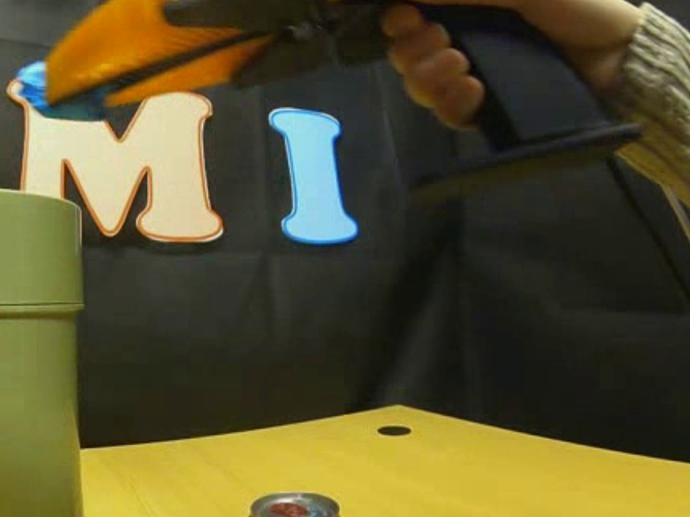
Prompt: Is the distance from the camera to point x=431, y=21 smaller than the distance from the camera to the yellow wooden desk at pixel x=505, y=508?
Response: yep

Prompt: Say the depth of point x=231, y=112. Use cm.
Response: Point x=231, y=112 sits 83.3 cm from the camera.

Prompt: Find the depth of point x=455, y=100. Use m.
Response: The distance between the lens and point x=455, y=100 is 0.188 m.

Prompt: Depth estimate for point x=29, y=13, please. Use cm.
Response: The range from the camera to point x=29, y=13 is 61.5 cm.

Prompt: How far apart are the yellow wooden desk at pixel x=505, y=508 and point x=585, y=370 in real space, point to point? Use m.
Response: From the yellow wooden desk at pixel x=505, y=508 to point x=585, y=370 it is 0.529 m.

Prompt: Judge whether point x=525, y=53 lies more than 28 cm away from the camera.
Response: nope

